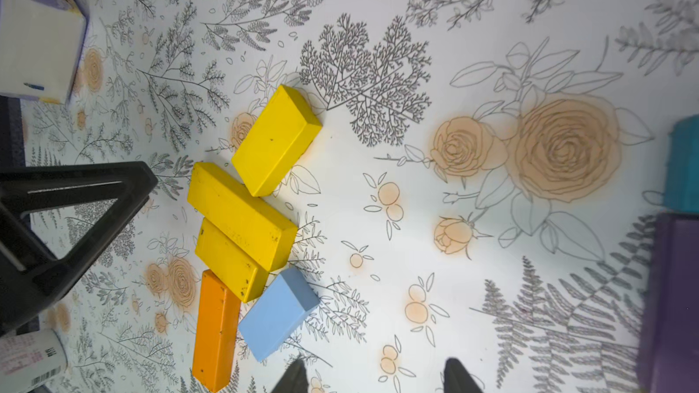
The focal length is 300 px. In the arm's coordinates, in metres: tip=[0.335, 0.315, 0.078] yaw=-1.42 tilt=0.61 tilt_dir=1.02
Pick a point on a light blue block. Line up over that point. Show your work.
Light blue block: pixel (286, 302)
Spot straight below the gripper: (431, 302)
Gap right in the picture ≈ -0.086 m
Gap up in the picture ≈ -0.011 m
Picture right, in the arm's axes = (cos(yaw), sin(yaw)) = (cos(-1.42), sin(-1.42)) = (0.150, -0.989)
Picture up, in the arm's axes = (-sin(yaw), cos(yaw)) = (0.989, 0.150)
Move = gap right × picture right + gap up × picture up = -0.086 × (0.150, -0.989) + (-0.011) × (0.989, 0.150) = (-0.024, 0.083) m
Goal = tip + move = (0.335, 0.315) + (-0.024, 0.083) = (0.311, 0.398) m
Distance to move = √((-0.024)² + 0.083²) = 0.086 m
Lined up already (within 0.02 m)? 0.086 ≥ 0.02, so no
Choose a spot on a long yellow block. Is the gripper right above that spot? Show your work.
Long yellow block: pixel (240, 213)
Spot straight below the gripper: (431, 302)
Gap right in the picture ≈ -0.123 m
Gap up in the picture ≈ 0.038 m
Picture right, in the arm's axes = (cos(yaw), sin(yaw)) = (cos(-1.42), sin(-1.42)) = (0.150, -0.989)
Picture up, in the arm's axes = (-sin(yaw), cos(yaw)) = (0.989, 0.150)
Move = gap right × picture right + gap up × picture up = -0.123 × (0.150, -0.989) + 0.038 × (0.989, 0.150) = (0.019, 0.127) m
Goal = tip + move = (0.335, 0.315) + (0.019, 0.127) = (0.354, 0.442) m
Distance to move = √(0.019² + 0.127²) = 0.128 m
Lined up (within 0.02 m)? 0.128 ≥ 0.02, so no
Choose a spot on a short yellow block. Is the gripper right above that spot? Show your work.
Short yellow block: pixel (286, 127)
Spot straight below the gripper: (431, 302)
Gap right in the picture ≈ -0.081 m
Gap up in the picture ≈ 0.086 m
Picture right, in the arm's axes = (cos(yaw), sin(yaw)) = (cos(-1.42), sin(-1.42)) = (0.150, -0.989)
Picture up, in the arm's axes = (-sin(yaw), cos(yaw)) = (0.989, 0.150)
Move = gap right × picture right + gap up × picture up = -0.081 × (0.150, -0.989) + 0.086 × (0.989, 0.150) = (0.073, 0.093) m
Goal = tip + move = (0.335, 0.315) + (0.073, 0.093) = (0.408, 0.408) m
Distance to move = √(0.073² + 0.093²) = 0.118 m
Lined up (within 0.02 m)? 0.118 ≥ 0.02, so no
